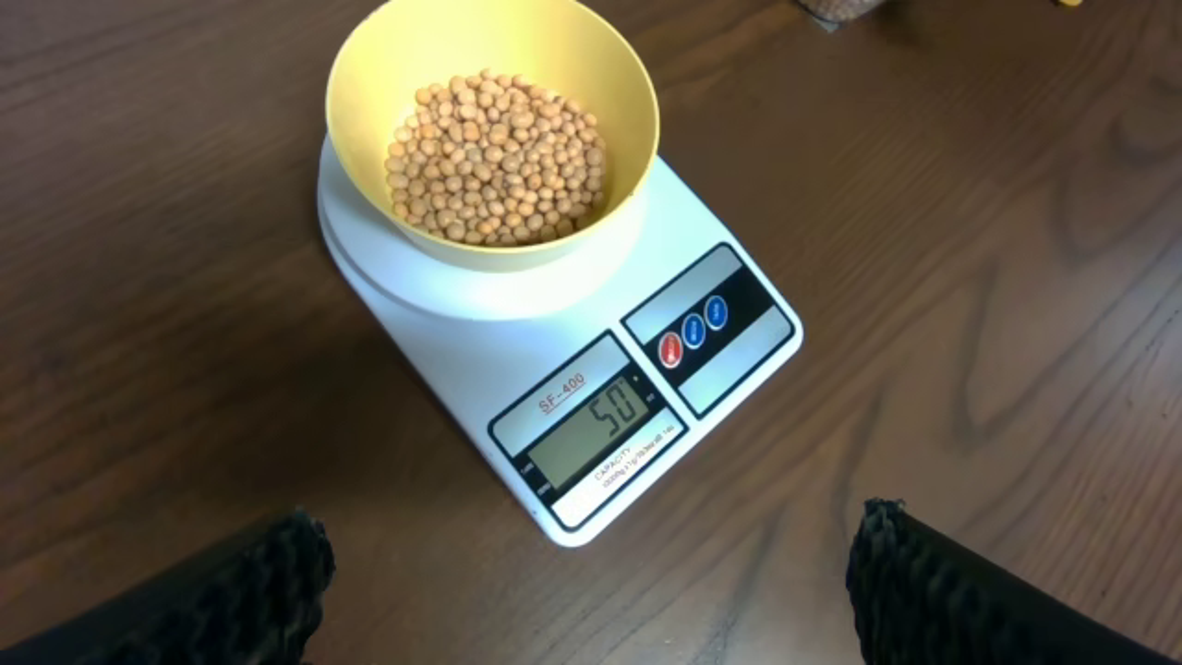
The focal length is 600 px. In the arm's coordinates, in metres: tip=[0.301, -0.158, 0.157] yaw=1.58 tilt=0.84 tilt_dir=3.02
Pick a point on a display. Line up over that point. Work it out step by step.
Display: pixel (597, 425)
Spot straight below the gripper: (536, 561)
Gap right in the picture ≈ 0.022 m
Gap up in the picture ≈ 0.053 m
Picture right, in the arm's axes = (cos(yaw), sin(yaw)) = (cos(1.58), sin(1.58)) = (-0.009, 1.000)
Picture up, in the arm's axes = (-sin(yaw), cos(yaw)) = (-1.000, -0.009)
Move = gap right * picture right + gap up * picture up = 0.022 * (-0.009, 1.000) + 0.053 * (-1.000, -0.009) = (-0.053, 0.022) m
Goal = tip + move = (0.301, -0.158) + (-0.053, 0.022) = (0.248, -0.136) m
Length of the move = sqrt((-0.053)^2 + 0.022^2) = 0.057 m
Lined up before the move (within 0.02 m)? 0.057 >= 0.02, so no
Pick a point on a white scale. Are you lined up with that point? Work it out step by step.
White scale: pixel (588, 357)
Spot straight below the gripper: (536, 561)
Gap right in the picture ≈ 0.018 m
Gap up in the picture ≈ 0.082 m
Picture right, in the arm's axes = (cos(yaw), sin(yaw)) = (cos(1.58), sin(1.58)) = (-0.009, 1.000)
Picture up, in the arm's axes = (-sin(yaw), cos(yaw)) = (-1.000, -0.009)
Move = gap right * picture right + gap up * picture up = 0.018 * (-0.009, 1.000) + 0.082 * (-1.000, -0.009) = (-0.082, 0.017) m
Goal = tip + move = (0.301, -0.158) + (-0.082, 0.017) = (0.219, -0.141) m
Length of the move = sqrt((-0.082)^2 + 0.017^2) = 0.084 m
Lined up (within 0.02 m)? 0.084 >= 0.02, so no
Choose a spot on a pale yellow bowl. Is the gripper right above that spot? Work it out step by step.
Pale yellow bowl: pixel (425, 39)
Spot straight below the gripper: (536, 561)
Gap right in the picture ≈ -0.057 m
Gap up in the picture ≈ 0.198 m
Picture right, in the arm's axes = (cos(yaw), sin(yaw)) = (cos(1.58), sin(1.58)) = (-0.009, 1.000)
Picture up, in the arm's axes = (-sin(yaw), cos(yaw)) = (-1.000, -0.009)
Move = gap right * picture right + gap up * picture up = -0.057 * (-0.009, 1.000) + 0.198 * (-1.000, -0.009) = (-0.197, -0.059) m
Goal = tip + move = (0.301, -0.158) + (-0.197, -0.059) = (0.104, -0.217) m
Length of the move = sqrt((-0.197)^2 + (-0.059)^2) = 0.206 m
Lined up (within 0.02 m)? 0.206 >= 0.02, so no
